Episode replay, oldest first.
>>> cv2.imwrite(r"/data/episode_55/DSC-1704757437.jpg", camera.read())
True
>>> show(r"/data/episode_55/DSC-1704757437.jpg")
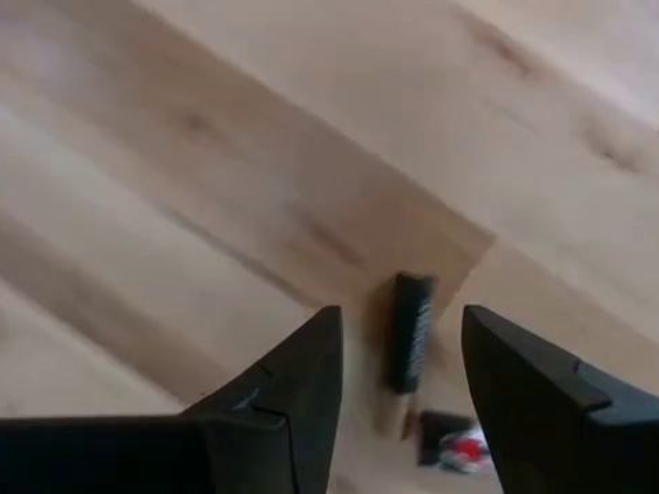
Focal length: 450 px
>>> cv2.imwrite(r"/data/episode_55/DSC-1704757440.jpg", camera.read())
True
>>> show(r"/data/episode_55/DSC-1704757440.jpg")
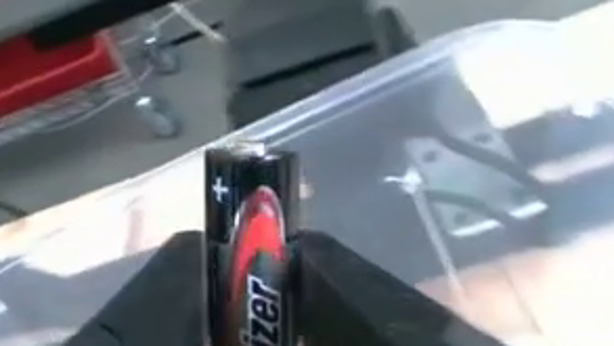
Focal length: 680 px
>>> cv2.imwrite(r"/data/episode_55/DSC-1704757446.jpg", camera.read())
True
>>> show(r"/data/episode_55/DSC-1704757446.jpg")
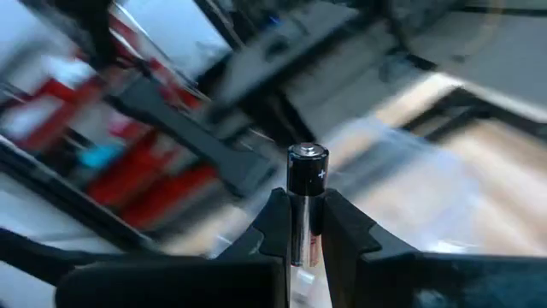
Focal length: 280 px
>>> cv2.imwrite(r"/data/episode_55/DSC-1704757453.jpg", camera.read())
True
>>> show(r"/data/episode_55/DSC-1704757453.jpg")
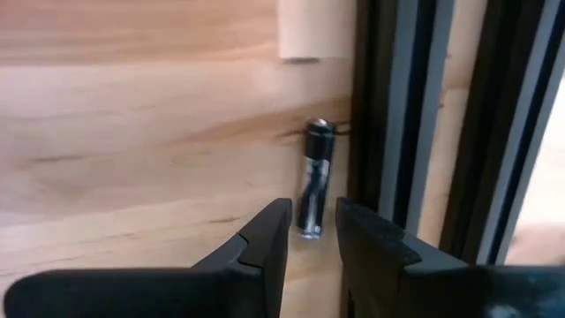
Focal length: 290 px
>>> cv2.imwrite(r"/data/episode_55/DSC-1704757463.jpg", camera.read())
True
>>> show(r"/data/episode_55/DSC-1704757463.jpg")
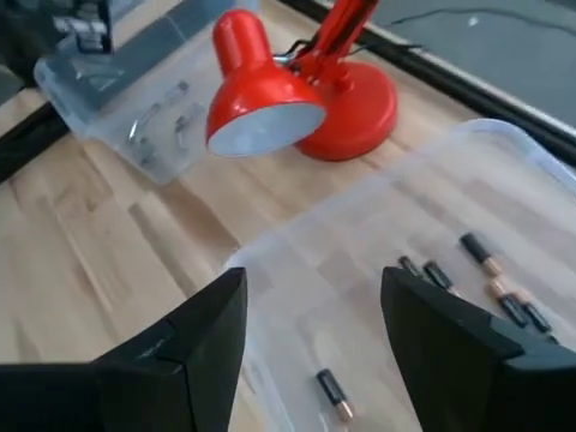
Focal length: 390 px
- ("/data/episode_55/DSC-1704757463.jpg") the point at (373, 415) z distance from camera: 35.7cm
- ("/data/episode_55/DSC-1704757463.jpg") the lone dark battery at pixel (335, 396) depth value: 36.8cm
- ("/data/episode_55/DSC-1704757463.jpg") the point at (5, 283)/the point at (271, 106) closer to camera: the point at (271, 106)
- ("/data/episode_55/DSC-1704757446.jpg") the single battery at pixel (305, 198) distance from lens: 9.3cm
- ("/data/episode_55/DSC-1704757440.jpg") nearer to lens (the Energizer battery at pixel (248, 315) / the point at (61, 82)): the Energizer battery at pixel (248, 315)
